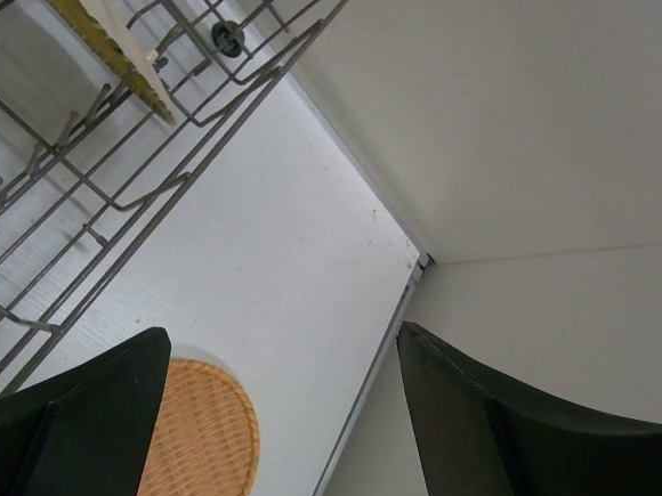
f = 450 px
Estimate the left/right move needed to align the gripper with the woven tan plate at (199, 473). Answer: 8.6 cm left or so.
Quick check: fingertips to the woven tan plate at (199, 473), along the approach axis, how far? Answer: Around 4.6 cm forward.
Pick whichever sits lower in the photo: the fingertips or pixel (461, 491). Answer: In the photo, pixel (461, 491) appears lower than the fingertips.
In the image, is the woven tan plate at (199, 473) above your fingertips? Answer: No.
